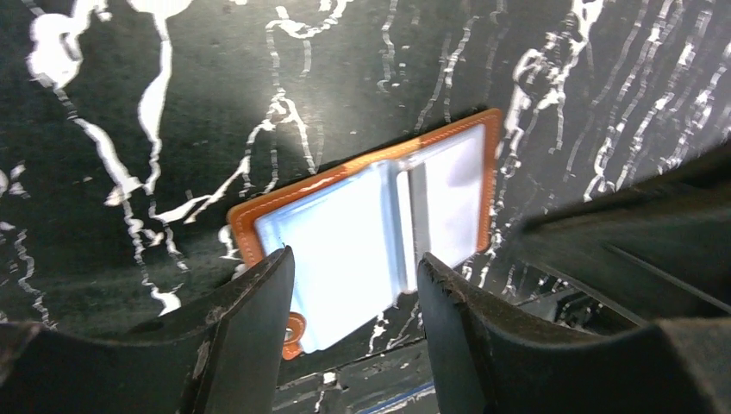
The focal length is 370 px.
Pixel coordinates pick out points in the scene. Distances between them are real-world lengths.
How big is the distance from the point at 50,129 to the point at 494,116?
0.206m

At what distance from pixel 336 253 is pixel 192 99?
0.100 m

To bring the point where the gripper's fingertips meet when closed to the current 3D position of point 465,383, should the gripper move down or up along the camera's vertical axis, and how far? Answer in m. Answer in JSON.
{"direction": "down", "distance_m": 0.019}

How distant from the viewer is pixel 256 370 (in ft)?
0.309

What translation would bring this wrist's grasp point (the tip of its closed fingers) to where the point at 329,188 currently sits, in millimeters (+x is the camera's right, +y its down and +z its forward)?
(-11, -28, 28)

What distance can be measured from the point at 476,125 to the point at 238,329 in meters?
0.176

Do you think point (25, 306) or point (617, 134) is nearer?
point (25, 306)

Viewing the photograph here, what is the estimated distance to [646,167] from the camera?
0.368 meters

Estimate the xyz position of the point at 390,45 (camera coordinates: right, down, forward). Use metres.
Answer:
(0.014, -0.073, 0.163)

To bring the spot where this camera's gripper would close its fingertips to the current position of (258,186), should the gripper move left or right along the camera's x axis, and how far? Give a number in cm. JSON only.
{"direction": "left", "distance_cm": 4.1}

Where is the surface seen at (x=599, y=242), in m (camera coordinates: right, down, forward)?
(0.100, 0.013, 0.153)

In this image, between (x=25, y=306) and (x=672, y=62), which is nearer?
(x=25, y=306)

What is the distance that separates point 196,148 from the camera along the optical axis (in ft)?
0.464

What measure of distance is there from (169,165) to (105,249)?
0.041m

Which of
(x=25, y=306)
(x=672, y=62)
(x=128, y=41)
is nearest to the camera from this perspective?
(x=128, y=41)

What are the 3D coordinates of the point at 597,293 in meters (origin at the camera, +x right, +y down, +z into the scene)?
(0.105, 0.036, 0.162)

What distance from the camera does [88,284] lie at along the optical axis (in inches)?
5.67

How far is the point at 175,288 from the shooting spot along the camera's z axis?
0.164 metres

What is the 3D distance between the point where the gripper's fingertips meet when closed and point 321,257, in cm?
4.5

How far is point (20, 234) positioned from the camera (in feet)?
0.409

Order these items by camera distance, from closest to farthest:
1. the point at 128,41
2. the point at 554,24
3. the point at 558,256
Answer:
1. the point at 128,41
2. the point at 558,256
3. the point at 554,24

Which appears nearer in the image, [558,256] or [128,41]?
[128,41]

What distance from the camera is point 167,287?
16.2cm

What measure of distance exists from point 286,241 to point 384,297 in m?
0.090

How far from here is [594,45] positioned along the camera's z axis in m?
0.236

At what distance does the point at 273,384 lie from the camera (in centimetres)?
11.4

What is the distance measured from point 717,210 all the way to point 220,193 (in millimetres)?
185
